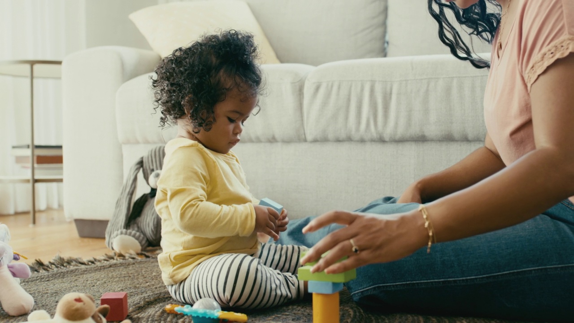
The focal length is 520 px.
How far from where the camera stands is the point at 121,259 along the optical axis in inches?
54.2

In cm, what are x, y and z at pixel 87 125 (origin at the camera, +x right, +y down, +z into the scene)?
(-69, -12, 179)

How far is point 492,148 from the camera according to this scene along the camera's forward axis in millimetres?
1091

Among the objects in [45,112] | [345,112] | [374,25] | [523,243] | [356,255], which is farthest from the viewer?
[45,112]

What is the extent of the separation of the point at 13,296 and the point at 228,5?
5.21ft

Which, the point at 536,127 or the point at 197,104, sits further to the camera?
the point at 197,104

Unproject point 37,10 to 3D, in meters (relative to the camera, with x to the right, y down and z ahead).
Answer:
(-1.26, -0.77, 2.61)

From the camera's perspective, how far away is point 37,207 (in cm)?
264

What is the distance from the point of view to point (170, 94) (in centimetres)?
101

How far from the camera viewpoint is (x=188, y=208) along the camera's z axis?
0.87 metres

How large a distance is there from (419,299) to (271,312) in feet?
0.83

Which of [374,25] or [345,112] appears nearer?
[345,112]

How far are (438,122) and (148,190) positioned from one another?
96 centimetres

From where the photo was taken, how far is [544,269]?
31.0 inches

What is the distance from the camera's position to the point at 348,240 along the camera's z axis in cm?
59

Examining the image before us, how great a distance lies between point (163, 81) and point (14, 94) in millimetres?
1916

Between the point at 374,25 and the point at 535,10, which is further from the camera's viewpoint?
the point at 374,25

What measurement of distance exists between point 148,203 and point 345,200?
608 millimetres

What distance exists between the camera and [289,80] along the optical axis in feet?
5.06

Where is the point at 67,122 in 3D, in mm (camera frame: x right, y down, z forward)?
(-777, -137, 1822)

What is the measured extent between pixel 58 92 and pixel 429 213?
8.49ft

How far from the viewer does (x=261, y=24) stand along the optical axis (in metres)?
2.35

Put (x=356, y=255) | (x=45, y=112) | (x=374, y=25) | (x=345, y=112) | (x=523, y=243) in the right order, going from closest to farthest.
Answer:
1. (x=356, y=255)
2. (x=523, y=243)
3. (x=345, y=112)
4. (x=374, y=25)
5. (x=45, y=112)
